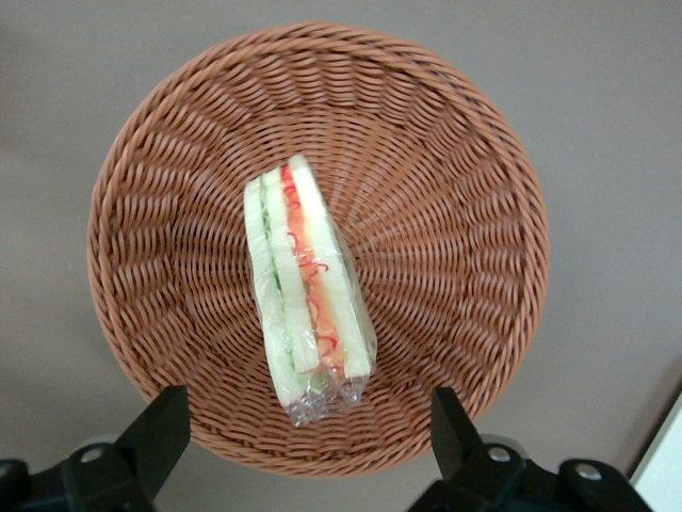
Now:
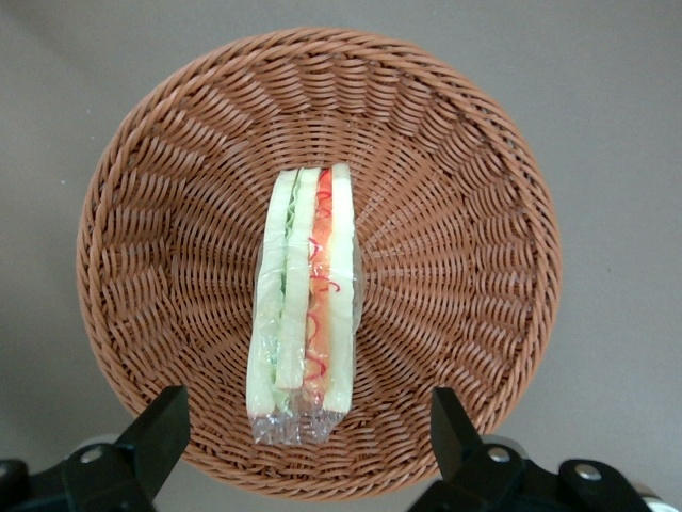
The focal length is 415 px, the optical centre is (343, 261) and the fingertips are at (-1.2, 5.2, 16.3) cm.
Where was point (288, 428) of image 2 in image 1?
[318, 406]
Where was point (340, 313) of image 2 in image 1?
[335, 288]
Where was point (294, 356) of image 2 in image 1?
[302, 340]
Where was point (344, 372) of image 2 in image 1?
[354, 339]
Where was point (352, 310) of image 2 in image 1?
[345, 283]
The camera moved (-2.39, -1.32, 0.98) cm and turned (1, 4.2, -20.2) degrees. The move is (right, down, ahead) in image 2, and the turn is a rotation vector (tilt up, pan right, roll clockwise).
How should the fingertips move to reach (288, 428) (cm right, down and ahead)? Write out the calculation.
Same point in image 1: (318, 406)
Lens distortion: small
Without the rotation = (318, 406) rotated by (-1, -4.2, 20.2) degrees = (237, 392)
Disparity in x = 237 - 288 = -51 px
Pixels from centre = 237 - 343 = -106 px
Depth = (focal length × move right - pixels from centre × move ahead) / disparity = (415 × (-2.39) - (-106) × 0.98) / (-51) = (-991.85 - (-103.88)) / (-51) = -887.97 / (-51) = 17.4 cm
Right of the camera = (x - centre x) × depth / focal length = (288 - 343) × 17.4 / 415 = -2.3 cm
Down from the camera = (y - centre y) × depth / focal length = (428 - 261) × 17.4 / 415 = 7.0 cm
Offset = (right, down, depth) - fingertips = (-2.3, 7.0, 17.4) - (-1.2, 5.2, 16.3) = (-1.1, 1.8, 1.1) cm
Between the fingers? no
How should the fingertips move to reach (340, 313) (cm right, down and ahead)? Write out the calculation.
Same point in image 1: (335, 288)
Lens distortion: small
Without the rotation = (335, 288) rotated by (-1, -4.2, 20.2) degrees = (295, 286)
Disparity in x = 295 - 340 = -45 px
Pixels from centre = 295 - 343 = -48 px
Depth = (focal length × move right - pixels from centre × move ahead) / disparity = (415 × (-2.39) - (-48) × 0.98) / (-45) = (-991.85 - (-47.04)) / (-45) = -944.81 / (-45) = 21.0 cm
Right of the camera = (x - centre x) × depth / focal length = (340 - 343) × 21.0 / 415 = -0.2 cm
Down from the camera = (y - centre y) × depth / focal length = (313 - 261) × 21.0 / 415 = 2.6 cm
Offset = (right, down, depth) - fingertips = (-0.2, 2.6, 21.0) - (-1.2, 5.2, 16.3) = (1.0, -2.6, 4.7) cm
Between the fingers? no
